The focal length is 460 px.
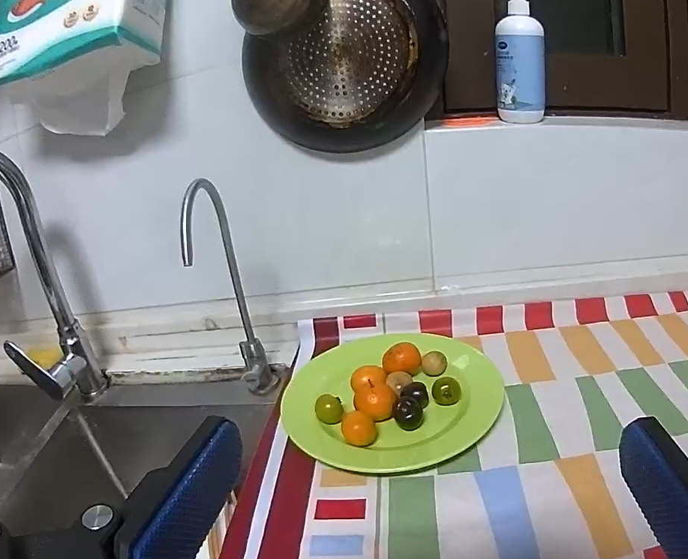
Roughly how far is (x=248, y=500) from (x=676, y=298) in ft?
1.956

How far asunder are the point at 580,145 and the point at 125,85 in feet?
1.823

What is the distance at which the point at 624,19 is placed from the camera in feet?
1.568

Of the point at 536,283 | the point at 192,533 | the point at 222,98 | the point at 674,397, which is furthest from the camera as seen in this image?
the point at 536,283

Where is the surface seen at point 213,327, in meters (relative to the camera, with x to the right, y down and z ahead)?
(-0.183, 0.065, 0.621)

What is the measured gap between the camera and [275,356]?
0.588m

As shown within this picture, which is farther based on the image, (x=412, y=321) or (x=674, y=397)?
(x=412, y=321)

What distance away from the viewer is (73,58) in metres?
0.390

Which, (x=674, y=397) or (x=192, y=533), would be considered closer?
(x=192, y=533)

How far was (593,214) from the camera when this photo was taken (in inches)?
20.78

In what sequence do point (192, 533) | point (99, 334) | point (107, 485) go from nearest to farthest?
point (192, 533)
point (107, 485)
point (99, 334)

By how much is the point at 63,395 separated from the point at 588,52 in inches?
32.73

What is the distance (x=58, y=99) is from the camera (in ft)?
1.489

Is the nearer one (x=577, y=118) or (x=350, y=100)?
(x=350, y=100)

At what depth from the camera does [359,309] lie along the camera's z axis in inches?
23.25

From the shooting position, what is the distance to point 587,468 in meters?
0.322

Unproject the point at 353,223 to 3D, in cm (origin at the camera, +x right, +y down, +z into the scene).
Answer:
(1.0, -6.8, 56.5)

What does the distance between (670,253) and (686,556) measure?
0.626 m

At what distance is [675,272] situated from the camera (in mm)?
527

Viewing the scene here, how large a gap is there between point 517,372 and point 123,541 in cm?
46.4

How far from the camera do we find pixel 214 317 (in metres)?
0.620

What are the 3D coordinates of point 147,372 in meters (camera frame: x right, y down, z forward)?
(-0.280, 0.126, 0.599)

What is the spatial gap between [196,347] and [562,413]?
1.574 ft
